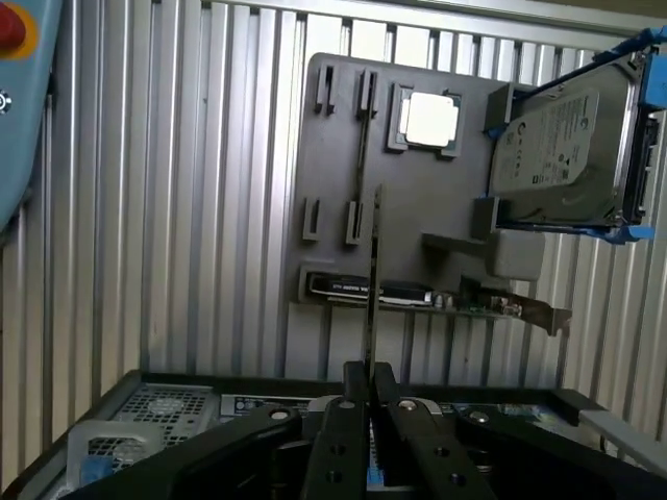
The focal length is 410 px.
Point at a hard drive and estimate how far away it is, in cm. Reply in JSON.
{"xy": [570, 156], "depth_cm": 26.7}
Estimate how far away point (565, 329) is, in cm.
40.1
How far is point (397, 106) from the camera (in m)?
0.348
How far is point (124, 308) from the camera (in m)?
0.352
